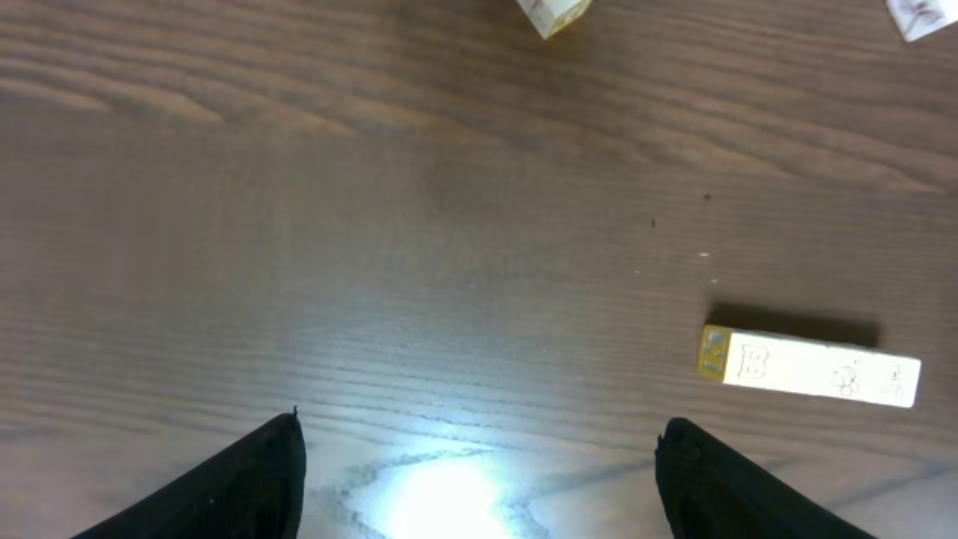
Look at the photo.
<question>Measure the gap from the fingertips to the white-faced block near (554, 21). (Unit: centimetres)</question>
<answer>Right now, the white-faced block near (554, 21) is 24.9cm from the gripper tips.</answer>
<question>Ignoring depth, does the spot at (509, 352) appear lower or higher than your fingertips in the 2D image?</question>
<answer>In the 2D image, the spot at (509, 352) appears higher than the fingertips.</answer>
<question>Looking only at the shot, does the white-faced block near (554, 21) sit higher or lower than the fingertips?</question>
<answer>The white-faced block near (554, 21) is higher in the shot.</answer>
